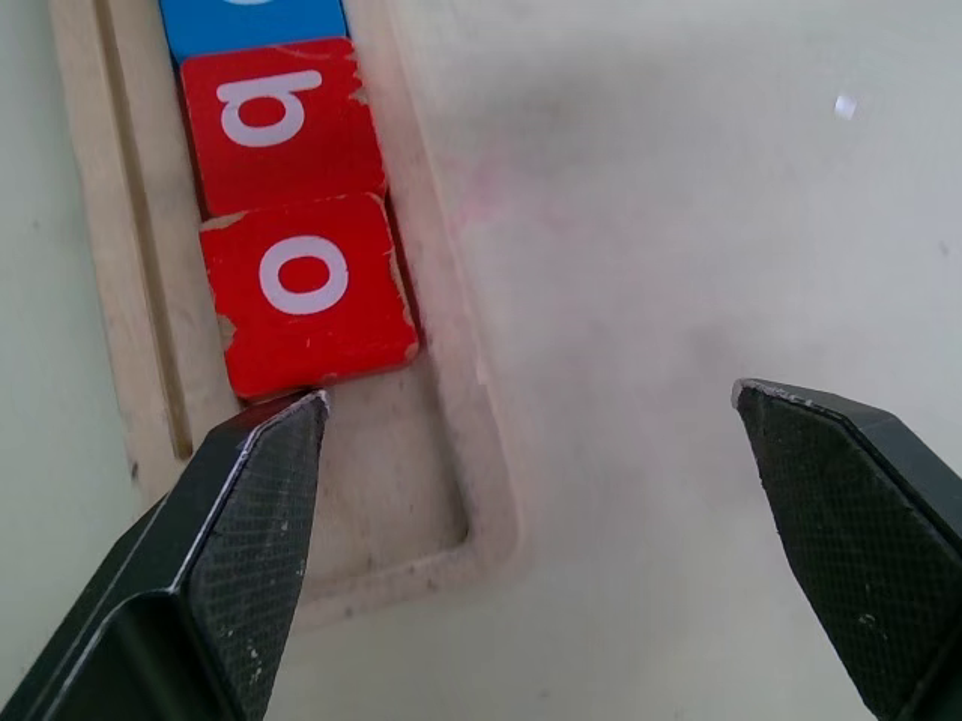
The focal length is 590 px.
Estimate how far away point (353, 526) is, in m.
0.10
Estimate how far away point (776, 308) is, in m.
0.12
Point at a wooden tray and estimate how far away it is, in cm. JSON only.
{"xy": [415, 518], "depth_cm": 9.8}
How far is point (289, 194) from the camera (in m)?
0.10
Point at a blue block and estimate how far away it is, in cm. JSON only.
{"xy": [202, 26], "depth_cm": 10.4}
